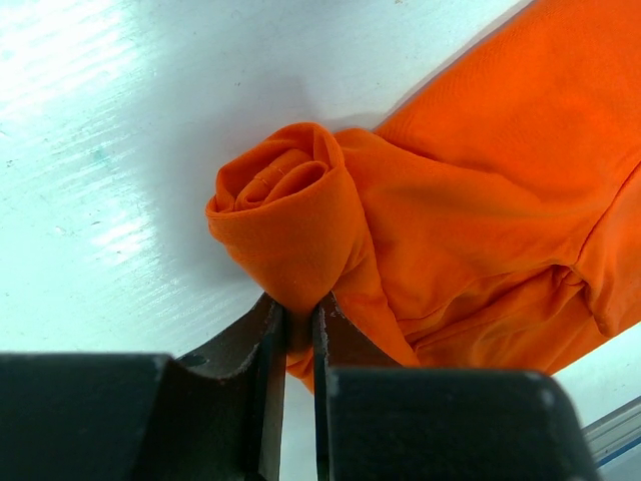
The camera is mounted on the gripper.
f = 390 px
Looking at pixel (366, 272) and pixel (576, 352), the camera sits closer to pixel (366, 272).
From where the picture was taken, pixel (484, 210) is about 0.16 meters away.
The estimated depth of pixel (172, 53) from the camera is 0.11 meters.
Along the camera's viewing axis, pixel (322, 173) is 0.12 meters out.
